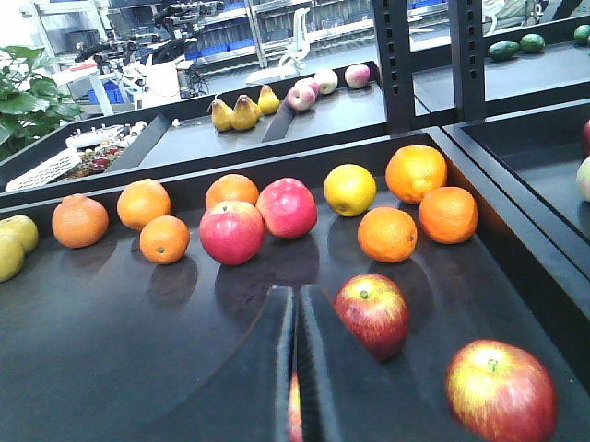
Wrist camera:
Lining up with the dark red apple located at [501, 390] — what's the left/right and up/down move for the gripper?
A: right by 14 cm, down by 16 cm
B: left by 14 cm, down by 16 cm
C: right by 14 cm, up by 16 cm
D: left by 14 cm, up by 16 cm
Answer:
A
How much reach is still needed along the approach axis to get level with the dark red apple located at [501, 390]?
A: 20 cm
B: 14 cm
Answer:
B
